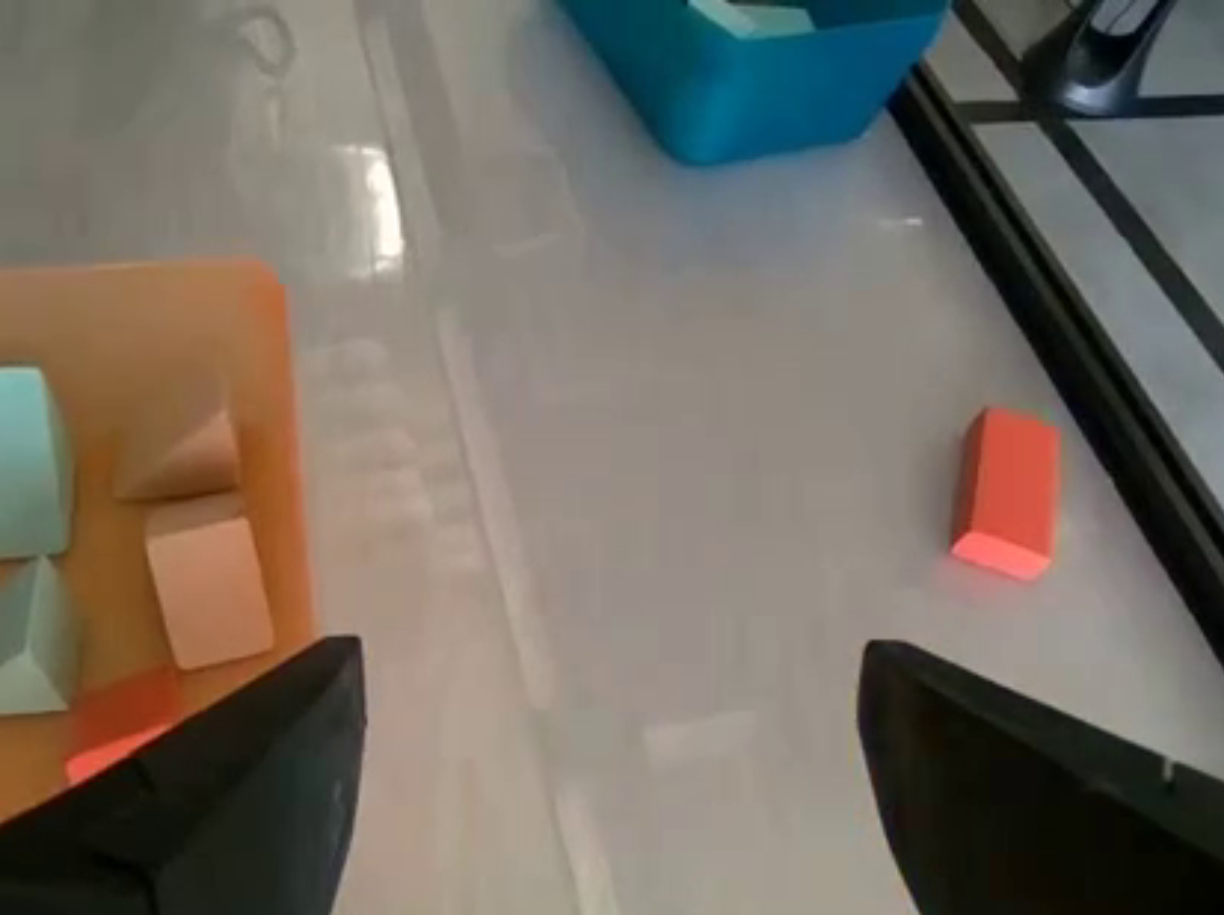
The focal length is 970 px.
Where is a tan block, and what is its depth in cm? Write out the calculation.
Position in the image: (203, 552)
Edge pixels: (189, 502), (228, 657)
Span in pixels = sqrt((228 - 189)**2 + (657 - 502)**2) = 160 px
True span ~ 4.8 cm
Distance = focal length * true span / span in pixels = 970 * 4.8 / 160 = 29.1 cm
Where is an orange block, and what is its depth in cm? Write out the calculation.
Position in the image: (1000, 537)
Edge pixels: (962, 487), (1056, 499)
Span in pixels = sqrt((1056 - 962)**2 + (499 - 487)**2) = 95 px
True span ~ 3.4 cm
Distance = focal length * true span / span in pixels = 970 * 3.4 / 95 = 34.7 cm
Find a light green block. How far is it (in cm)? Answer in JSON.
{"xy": [4, 667], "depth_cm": 25.1}
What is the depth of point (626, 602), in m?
0.319
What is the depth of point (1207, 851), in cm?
6.1
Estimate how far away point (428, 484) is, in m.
0.336
